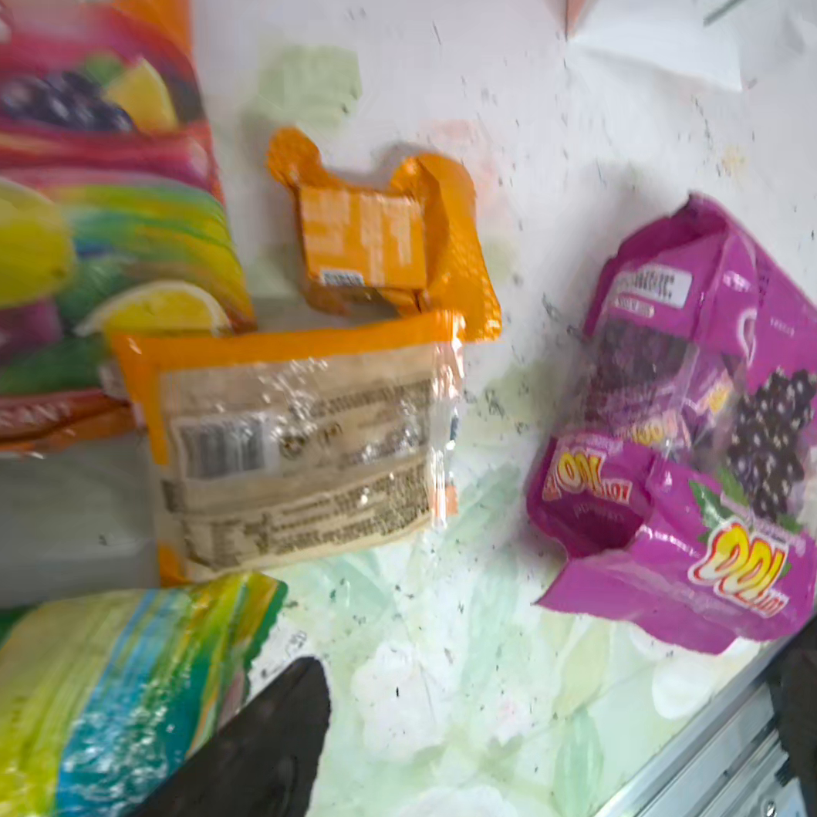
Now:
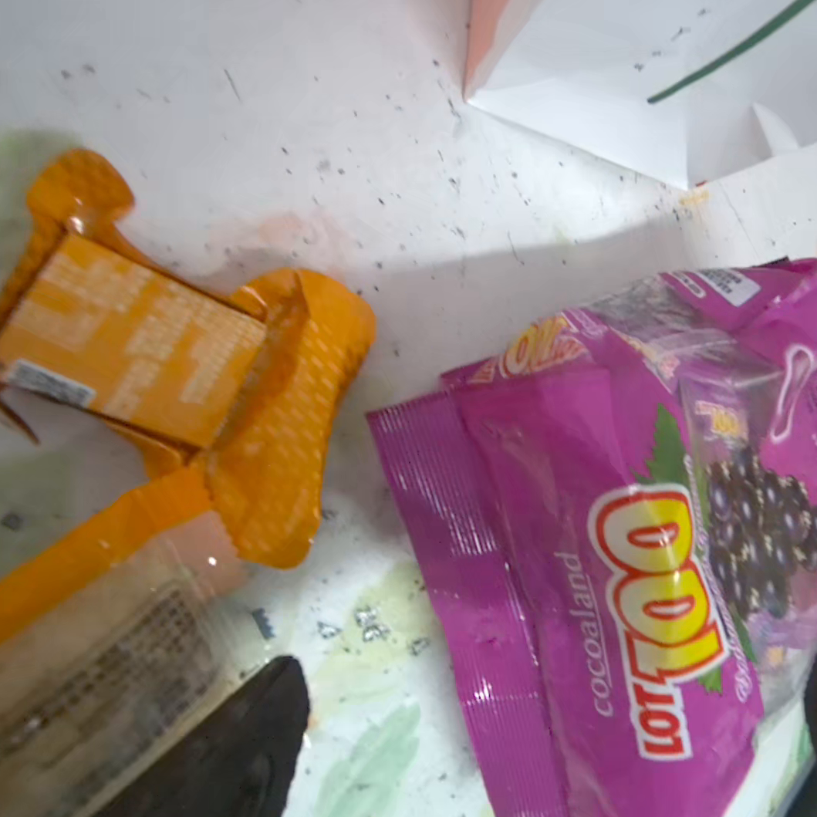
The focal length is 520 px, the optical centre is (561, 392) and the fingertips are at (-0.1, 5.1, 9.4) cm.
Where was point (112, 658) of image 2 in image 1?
[398, 391]
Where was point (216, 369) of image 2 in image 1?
[407, 239]
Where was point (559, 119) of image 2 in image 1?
[638, 44]
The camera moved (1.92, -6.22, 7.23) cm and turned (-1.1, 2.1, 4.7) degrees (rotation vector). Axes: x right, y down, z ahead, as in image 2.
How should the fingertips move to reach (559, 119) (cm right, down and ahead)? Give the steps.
In image 1: (638, 44)
Lens distortion: small, but non-square pixels can throw off triangulation
Estimated depth ≈ 20.1 cm
Right of the camera ≈ -0.1 cm
Down from the camera ≈ -9.8 cm
Offset = (right, down, depth) - fingertips = (-0.1, -9.8, 20.1) - (-0.1, 5.1, 9.4) = (0.0, -14.9, 10.7) cm
Between the fingers? no
